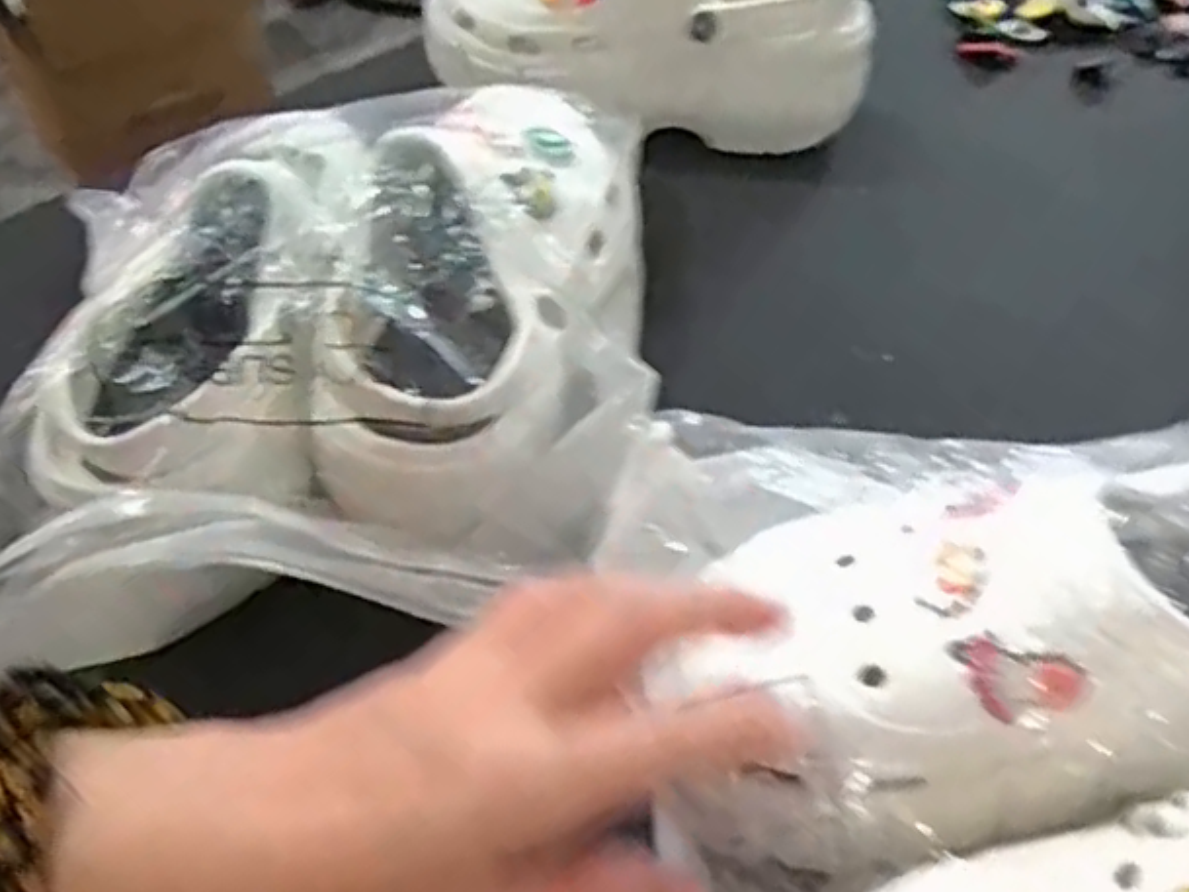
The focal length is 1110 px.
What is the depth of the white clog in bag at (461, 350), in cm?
45.9
